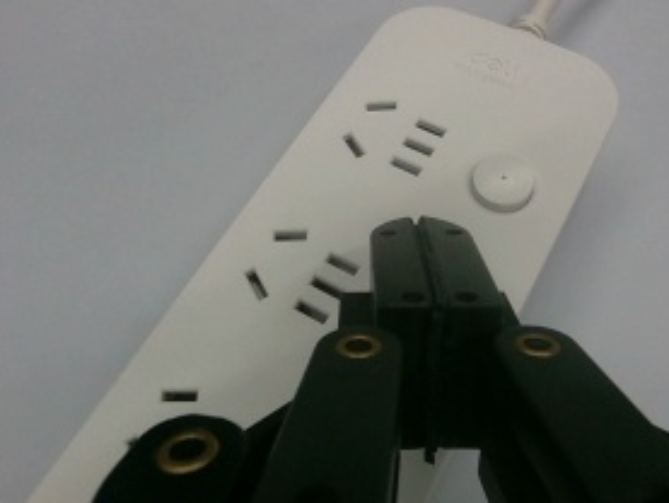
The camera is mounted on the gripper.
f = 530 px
Would the centre of the photo get closer to the round button at [501, 184] if the round button at [501, 184] were nudged slightly rightward?
Options: no | yes
Answer: no
Seen from the camera, does reaching the round button at [501, 184] from its right put the hand between the strip and the round button at [501, 184]?
Options: yes | no
Answer: no
